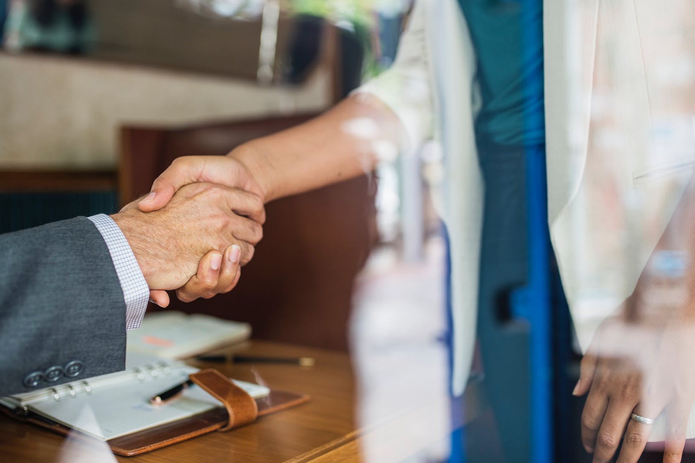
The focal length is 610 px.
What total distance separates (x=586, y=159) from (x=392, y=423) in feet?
1.16

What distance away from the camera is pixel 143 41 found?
1576 mm

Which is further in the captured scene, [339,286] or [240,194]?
[339,286]

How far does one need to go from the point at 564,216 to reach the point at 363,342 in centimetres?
45

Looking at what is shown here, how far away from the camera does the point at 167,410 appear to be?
671 millimetres

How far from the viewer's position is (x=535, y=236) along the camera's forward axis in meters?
0.67

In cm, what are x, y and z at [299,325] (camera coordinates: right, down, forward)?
(-8, 17, 107)

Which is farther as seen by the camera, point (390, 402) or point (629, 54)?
point (390, 402)

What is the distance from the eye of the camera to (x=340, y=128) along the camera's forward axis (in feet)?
2.76

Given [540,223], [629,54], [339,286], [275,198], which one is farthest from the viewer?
[339,286]

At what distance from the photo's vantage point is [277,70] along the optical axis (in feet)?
6.30

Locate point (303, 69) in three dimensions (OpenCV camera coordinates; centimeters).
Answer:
(-14, -52, 193)

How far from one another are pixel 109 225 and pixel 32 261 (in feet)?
0.28

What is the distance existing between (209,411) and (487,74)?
1.70 feet

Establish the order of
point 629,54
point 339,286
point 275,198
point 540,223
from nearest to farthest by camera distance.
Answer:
point 629,54 < point 540,223 < point 275,198 < point 339,286

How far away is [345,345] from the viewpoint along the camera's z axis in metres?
1.01

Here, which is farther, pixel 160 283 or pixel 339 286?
pixel 339 286

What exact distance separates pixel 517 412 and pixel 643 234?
30 cm

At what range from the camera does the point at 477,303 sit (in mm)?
789

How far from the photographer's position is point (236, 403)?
25.6 inches

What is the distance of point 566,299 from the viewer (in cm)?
65

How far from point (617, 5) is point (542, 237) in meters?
0.24

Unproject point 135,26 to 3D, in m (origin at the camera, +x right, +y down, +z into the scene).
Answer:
(-0.55, -0.53, 1.56)
